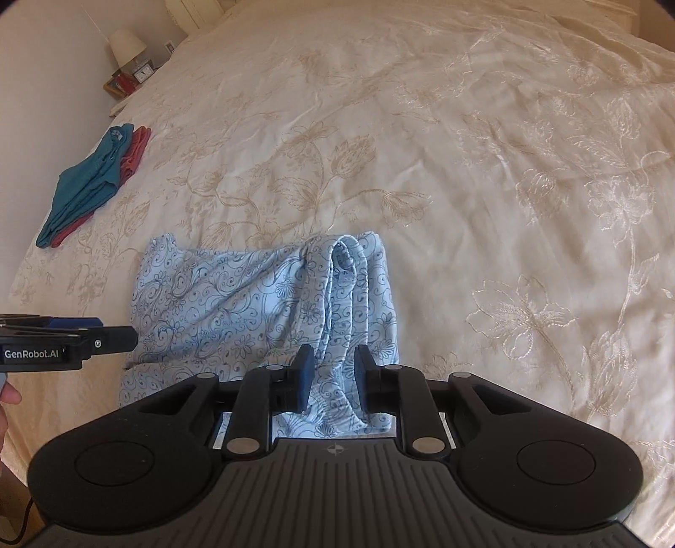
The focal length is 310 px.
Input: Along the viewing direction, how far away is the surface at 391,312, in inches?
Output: 8.4 in
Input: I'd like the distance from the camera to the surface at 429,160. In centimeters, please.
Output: 27.8 cm
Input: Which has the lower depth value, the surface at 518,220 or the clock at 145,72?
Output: the surface at 518,220
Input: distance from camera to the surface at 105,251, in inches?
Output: 15.7 in
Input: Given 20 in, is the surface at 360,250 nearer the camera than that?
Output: yep
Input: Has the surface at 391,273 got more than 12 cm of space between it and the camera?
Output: yep
